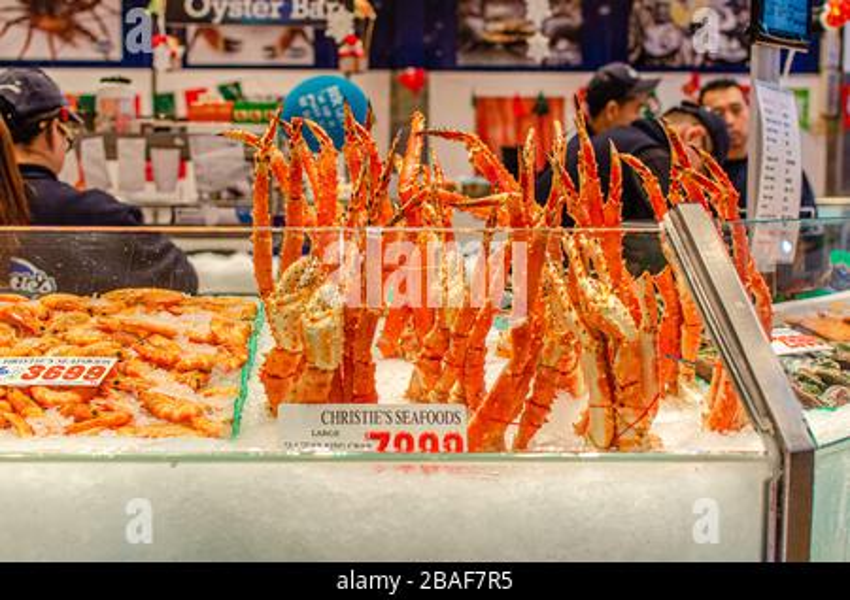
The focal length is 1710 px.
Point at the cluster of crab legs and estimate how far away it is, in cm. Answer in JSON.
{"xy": [452, 333], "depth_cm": 202.3}
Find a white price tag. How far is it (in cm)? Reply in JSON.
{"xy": [373, 427], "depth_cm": 186.8}
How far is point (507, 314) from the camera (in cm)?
201.0
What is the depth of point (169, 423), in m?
1.996
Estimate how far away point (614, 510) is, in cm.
183.7
